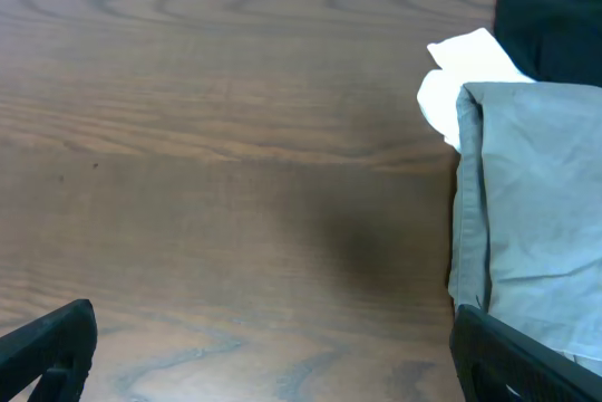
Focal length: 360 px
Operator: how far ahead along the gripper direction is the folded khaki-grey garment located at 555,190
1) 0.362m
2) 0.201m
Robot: 2
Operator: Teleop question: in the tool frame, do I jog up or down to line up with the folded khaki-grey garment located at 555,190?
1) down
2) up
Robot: 1
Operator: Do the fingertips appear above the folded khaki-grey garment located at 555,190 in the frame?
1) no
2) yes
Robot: 1
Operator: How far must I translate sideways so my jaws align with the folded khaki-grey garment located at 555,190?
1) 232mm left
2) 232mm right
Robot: 2
